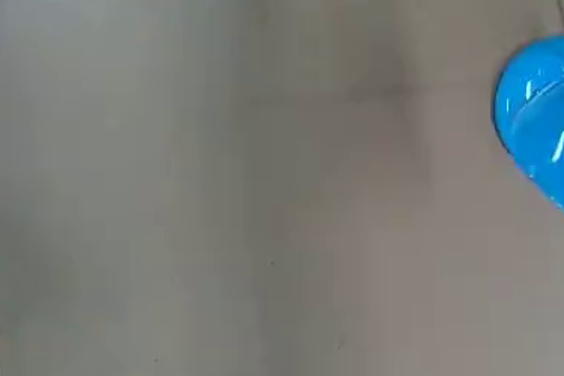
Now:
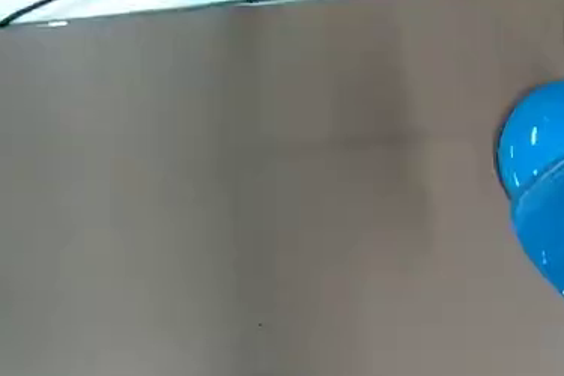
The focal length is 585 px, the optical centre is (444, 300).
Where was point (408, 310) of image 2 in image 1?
[411, 253]
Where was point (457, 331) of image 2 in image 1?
[457, 272]
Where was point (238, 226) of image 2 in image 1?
[252, 174]
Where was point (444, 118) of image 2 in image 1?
[444, 72]
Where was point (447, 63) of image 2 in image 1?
[447, 21]
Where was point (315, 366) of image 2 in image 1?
[324, 304]
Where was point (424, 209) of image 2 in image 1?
[426, 159]
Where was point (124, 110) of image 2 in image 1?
[143, 65]
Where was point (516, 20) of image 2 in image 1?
out of view
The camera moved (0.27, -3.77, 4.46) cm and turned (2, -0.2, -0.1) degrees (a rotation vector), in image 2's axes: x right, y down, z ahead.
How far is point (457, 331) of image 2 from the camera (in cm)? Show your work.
Same point in image 1: (457, 272)
Lens distortion: small
Without the rotation = (457, 272) rotated by (-2, 0.2, 0.1) degrees = (459, 292)
Disparity in y = 292 - 331 = -39 px
Pixels from centre = 292 - 300 = -8 px
Depth = (focal length * move down - pixels from centre * move ahead) / disparity = (585 * (-3.77) - (-8) * 4.46) / (-39) = (-2205.45 - (-35.68)) / (-39) = -2169.77 / (-39) = 55.6 cm
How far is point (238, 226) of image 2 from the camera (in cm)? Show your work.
Same point in image 1: (252, 174)
Lens distortion: small
Without the rotation = (252, 174) rotated by (-2, 0.2, 0.1) degrees = (256, 195)
Disparity in y = 195 - 226 = -31 px
Pixels from centre = 195 - 300 = -105 px
Depth = (focal length * move down - pixels from centre * move ahead) / disparity = (585 * (-3.77) - (-105) * 4.46) / (-31) = (-2205.45 - (-468.3)) / (-31) = -1737.15 / (-31) = 56.0 cm
